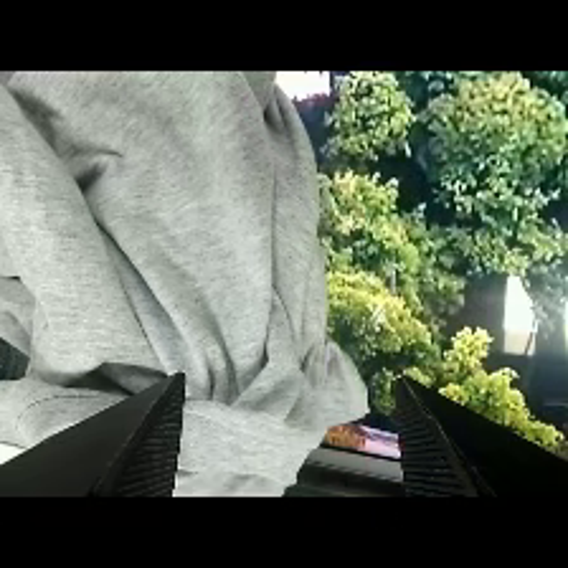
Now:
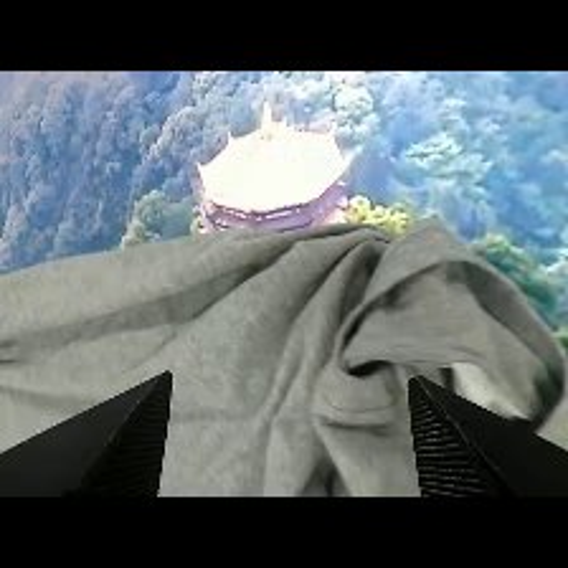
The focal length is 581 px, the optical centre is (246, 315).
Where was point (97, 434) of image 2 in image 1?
on the gripper
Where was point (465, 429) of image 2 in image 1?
on the gripper
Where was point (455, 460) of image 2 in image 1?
on the gripper
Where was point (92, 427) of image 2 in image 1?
on the gripper
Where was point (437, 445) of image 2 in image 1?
on the gripper
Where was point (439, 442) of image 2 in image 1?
on the gripper
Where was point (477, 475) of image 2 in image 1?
on the gripper
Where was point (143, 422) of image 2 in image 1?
on the gripper
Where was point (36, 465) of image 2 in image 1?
on the gripper
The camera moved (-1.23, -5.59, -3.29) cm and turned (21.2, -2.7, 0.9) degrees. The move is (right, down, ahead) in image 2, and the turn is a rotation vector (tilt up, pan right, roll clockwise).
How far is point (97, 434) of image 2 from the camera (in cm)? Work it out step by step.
Match in image 1: it moves with the camera, so can't triangulate
Depth by eye ≈ 13.0 cm
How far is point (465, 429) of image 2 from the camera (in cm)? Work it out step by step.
Match in image 1: it moves with the camera, so can't triangulate
Depth by eye ≈ 13.7 cm
